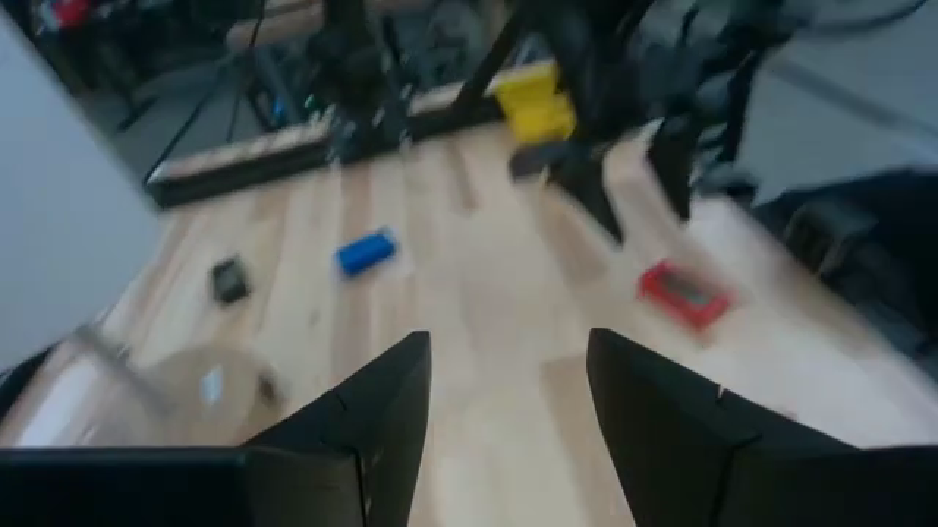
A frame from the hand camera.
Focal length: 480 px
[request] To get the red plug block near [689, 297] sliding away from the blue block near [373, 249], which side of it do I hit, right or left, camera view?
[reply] left
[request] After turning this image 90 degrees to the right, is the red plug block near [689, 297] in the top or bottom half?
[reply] bottom
